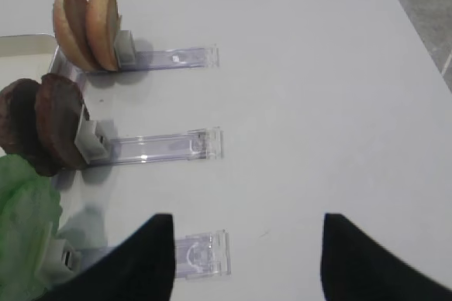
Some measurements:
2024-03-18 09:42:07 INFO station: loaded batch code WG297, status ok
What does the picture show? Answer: Bun pieces, brown patties and something green and leafy sit at the left beside clear rails, with two dark gripper fingers at the bottom.
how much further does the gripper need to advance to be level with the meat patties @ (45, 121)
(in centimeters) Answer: 20.6 centimeters
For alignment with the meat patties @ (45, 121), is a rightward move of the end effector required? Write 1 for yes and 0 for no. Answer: 0
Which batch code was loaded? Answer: The batch code loaded was WG297.
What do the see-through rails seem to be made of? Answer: They seem to be made of clear plastic.
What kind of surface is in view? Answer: It is a plain, flat white surface.
